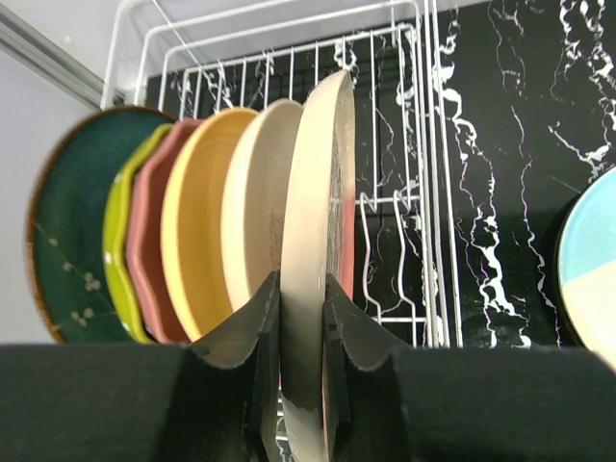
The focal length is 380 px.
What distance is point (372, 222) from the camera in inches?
14.75

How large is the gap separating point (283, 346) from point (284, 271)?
0.022 meters

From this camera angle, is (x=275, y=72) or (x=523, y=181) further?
(x=275, y=72)

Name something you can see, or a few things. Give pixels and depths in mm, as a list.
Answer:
- beige plate [318, 192]: 117 mm
- racked plates [197, 221]: 211 mm
- blue-and-cream plate [589, 260]: 284 mm
- cream plate [313, 173]: 119 mm

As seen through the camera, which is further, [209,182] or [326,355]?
[209,182]

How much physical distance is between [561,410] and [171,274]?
193 mm

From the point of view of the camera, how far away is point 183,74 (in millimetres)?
483

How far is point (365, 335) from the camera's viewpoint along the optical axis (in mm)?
84

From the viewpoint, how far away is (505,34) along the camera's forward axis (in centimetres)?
38.2

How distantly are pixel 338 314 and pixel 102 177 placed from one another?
0.222 m

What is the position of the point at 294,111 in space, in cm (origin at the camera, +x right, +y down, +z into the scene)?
(-0.9, -7.2, 21.8)

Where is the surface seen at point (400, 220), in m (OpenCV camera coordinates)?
(0.089, -0.013, 0.367)

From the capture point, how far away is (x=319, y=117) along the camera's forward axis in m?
0.126

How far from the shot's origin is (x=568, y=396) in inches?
1.25

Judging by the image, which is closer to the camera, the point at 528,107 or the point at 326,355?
the point at 326,355

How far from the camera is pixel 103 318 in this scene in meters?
0.255

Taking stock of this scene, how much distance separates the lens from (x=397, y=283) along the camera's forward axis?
0.354 meters

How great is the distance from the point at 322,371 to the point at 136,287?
0.142m
